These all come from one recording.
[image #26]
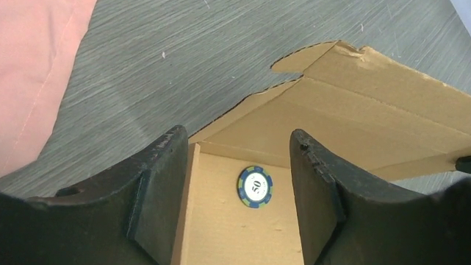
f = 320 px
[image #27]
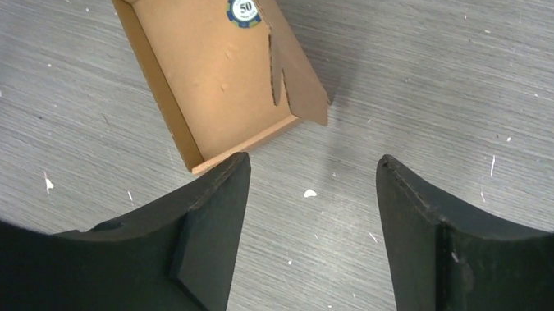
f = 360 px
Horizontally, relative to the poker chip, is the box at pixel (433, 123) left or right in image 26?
right

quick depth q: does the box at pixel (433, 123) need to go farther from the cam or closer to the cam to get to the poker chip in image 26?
farther

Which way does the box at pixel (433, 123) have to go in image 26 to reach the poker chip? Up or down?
down

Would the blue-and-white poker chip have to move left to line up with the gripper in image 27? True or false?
false

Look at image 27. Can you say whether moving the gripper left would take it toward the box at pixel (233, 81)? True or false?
true

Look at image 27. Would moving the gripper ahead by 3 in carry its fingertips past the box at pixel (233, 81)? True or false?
false

